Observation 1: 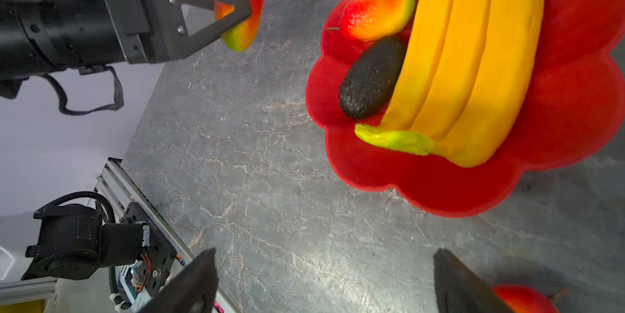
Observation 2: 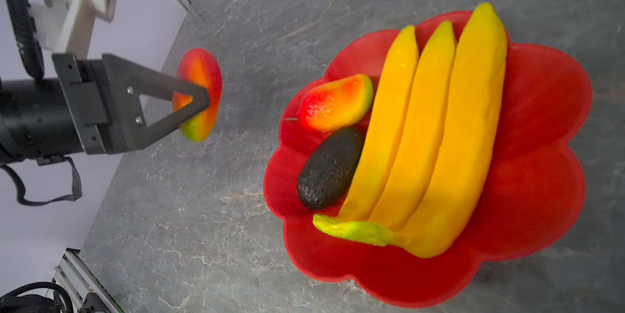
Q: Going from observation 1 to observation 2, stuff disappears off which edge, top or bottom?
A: bottom
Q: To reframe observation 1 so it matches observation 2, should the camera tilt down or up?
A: up
